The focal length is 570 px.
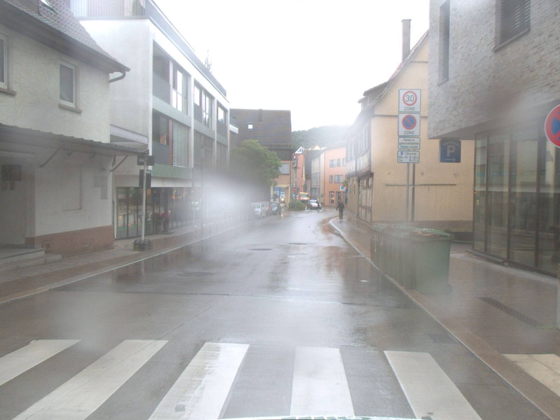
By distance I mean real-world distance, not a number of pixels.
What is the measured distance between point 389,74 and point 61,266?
977 cm

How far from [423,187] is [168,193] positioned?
14.8 m

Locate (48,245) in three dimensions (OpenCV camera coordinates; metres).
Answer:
(-6.13, 0.89, 15.16)

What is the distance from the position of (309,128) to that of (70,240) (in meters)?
7.49

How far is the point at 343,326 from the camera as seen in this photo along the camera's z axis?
7530 millimetres

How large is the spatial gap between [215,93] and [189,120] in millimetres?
9188

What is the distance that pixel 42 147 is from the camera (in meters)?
14.4

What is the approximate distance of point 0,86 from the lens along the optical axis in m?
13.4

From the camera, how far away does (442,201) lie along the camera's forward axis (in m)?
30.0

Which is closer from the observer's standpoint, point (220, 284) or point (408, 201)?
point (220, 284)

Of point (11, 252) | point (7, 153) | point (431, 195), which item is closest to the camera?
point (7, 153)

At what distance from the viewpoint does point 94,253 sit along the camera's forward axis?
17.9 m

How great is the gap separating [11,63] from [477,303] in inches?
459

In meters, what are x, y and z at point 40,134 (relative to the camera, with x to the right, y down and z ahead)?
(-6.26, -1.89, 14.96)

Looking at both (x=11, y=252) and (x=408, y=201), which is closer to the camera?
(x=11, y=252)

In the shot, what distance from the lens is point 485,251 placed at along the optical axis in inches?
642

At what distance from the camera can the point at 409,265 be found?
10.9 meters

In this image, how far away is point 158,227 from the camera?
3068cm

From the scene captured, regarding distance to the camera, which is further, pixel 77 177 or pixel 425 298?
pixel 77 177

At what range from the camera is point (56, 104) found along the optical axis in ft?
51.5

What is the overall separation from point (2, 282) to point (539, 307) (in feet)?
33.2

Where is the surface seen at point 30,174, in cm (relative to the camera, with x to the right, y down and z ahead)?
(-632, -87, 1454)

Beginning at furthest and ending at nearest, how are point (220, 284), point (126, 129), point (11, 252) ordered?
point (126, 129)
point (11, 252)
point (220, 284)
